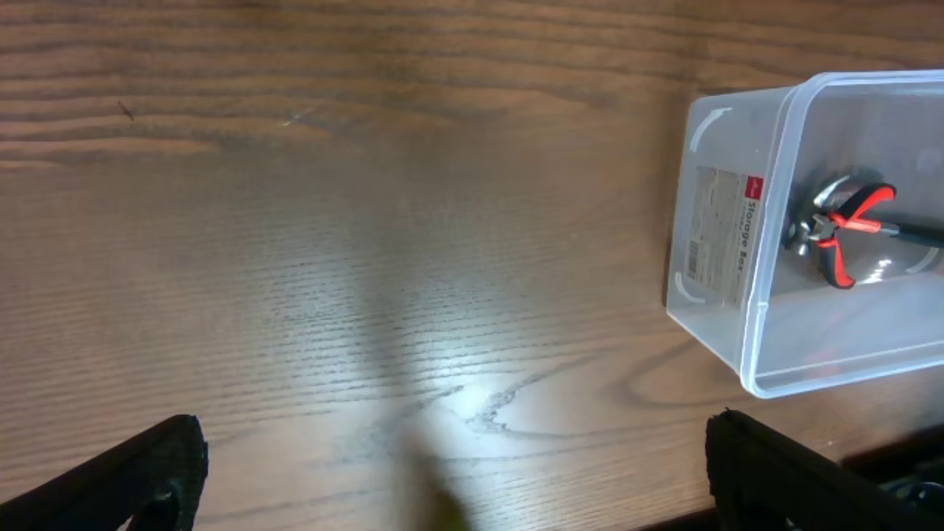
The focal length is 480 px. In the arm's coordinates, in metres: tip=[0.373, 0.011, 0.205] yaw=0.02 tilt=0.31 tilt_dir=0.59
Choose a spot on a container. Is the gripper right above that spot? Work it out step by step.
Container: pixel (807, 337)
Going straight down, the gripper lands at: (381, 222)
Error right in the image ≈ 0.366 m
Error up in the image ≈ -0.117 m
Image right, in the arm's axes = (cos(yaw), sin(yaw)) = (cos(0.02), sin(0.02)) = (1.000, 0.020)
Image up, in the arm's axes = (-sin(yaw), cos(yaw)) = (-0.020, 1.000)
Move = error right × image right + error up × image up = 0.366 × (1.000, 0.020) + (-0.117) × (-0.020, 1.000) = (0.368, -0.110) m
New position = tip + move = (0.373, 0.011) + (0.368, -0.110) = (0.741, -0.099) m
Distance to move = √(0.368² + (-0.110)²) = 0.384 m
Lined up (within 0.02 m)? 0.384 ≥ 0.02, so no
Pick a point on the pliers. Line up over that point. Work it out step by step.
Pliers: pixel (844, 219)
Going straight down, the gripper lands at: (381, 222)
Error right in the image ≈ 0.333 m
Error up in the image ≈ -0.004 m
Image right, in the arm's axes = (cos(yaw), sin(yaw)) = (cos(0.02), sin(0.02)) = (1.000, 0.020)
Image up, in the arm's axes = (-sin(yaw), cos(yaw)) = (-0.020, 1.000)
Move = error right × image right + error up × image up = 0.333 × (1.000, 0.020) + (-0.004) × (-0.020, 1.000) = (0.333, 0.003) m
New position = tip + move = (0.373, 0.011) + (0.333, 0.003) = (0.706, 0.014) m
Distance to move = √(0.333² + 0.003²) = 0.333 m
Lined up already (within 0.02 m)? 0.333 ≥ 0.02, so no
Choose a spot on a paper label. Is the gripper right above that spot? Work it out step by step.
Paper label: pixel (726, 208)
Going straight down, the gripper lands at: (381, 222)
Error right in the image ≈ 0.201 m
Error up in the image ≈ 0.012 m
Image right, in the arm's axes = (cos(yaw), sin(yaw)) = (cos(0.02), sin(0.02)) = (1.000, 0.020)
Image up, in the arm's axes = (-sin(yaw), cos(yaw)) = (-0.020, 1.000)
Move = error right × image right + error up × image up = 0.201 × (1.000, 0.020) + 0.012 × (-0.020, 1.000) = (0.201, 0.016) m
New position = tip + move = (0.373, 0.011) + (0.201, 0.016) = (0.574, 0.027) m
Distance to move = √(0.201² + 0.016²) = 0.202 m
Lined up (within 0.02 m)? 0.202 ≥ 0.02, so no
